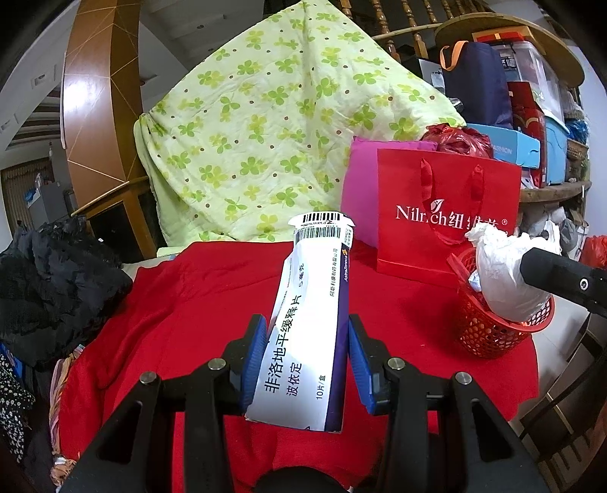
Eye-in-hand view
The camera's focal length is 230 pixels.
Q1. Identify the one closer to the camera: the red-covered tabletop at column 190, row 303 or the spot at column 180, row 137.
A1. the red-covered tabletop at column 190, row 303

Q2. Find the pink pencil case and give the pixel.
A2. no pink pencil case in view

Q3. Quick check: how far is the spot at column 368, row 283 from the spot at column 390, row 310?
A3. 11.5 centimetres

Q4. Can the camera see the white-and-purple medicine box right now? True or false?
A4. true

